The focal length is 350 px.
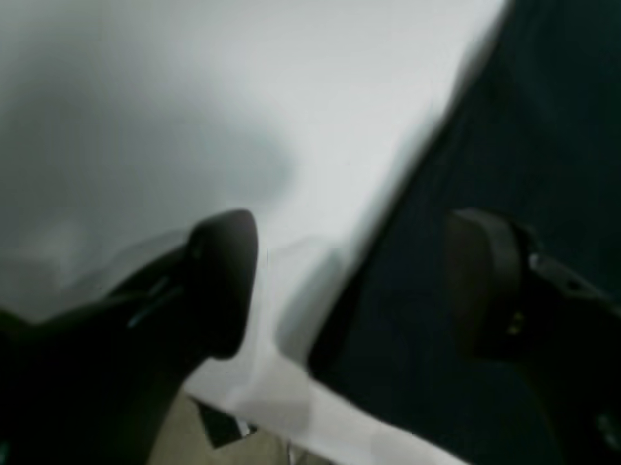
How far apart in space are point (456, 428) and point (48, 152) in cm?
23.6

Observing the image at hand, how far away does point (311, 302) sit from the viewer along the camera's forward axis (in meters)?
0.17

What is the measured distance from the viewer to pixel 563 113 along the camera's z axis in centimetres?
19.1

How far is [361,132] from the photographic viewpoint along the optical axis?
0.18 metres

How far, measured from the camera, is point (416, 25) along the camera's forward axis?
18.3 cm

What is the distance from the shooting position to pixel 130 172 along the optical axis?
0.567 ft

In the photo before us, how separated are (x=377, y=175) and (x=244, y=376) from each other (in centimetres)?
11.7

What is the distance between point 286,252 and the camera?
0.575ft

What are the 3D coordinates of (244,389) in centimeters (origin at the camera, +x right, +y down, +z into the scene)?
(-3.1, 7.4, 17.0)

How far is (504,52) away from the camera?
7.33 inches

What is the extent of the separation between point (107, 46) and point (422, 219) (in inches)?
6.67

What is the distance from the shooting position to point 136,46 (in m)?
0.17

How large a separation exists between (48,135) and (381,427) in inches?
8.14

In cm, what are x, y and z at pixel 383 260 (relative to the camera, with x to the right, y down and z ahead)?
(3.8, 1.4, 17.7)

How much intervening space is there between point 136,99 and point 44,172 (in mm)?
51

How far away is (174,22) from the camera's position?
17.5 centimetres

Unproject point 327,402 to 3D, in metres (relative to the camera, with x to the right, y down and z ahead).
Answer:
(0.009, 0.084, 0.173)

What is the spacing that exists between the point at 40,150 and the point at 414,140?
173mm
